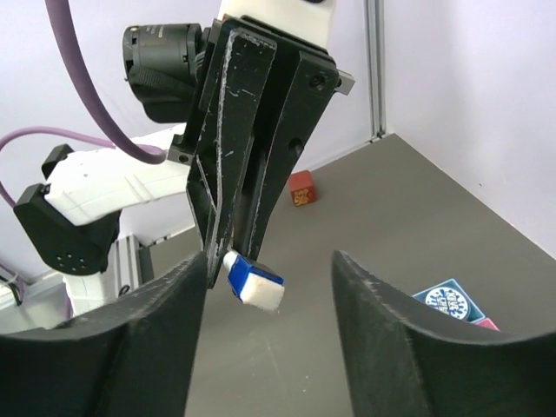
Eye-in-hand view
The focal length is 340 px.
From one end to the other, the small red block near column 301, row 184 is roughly seventy-eight millimetres.
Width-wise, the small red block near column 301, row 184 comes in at fifty-three millimetres.
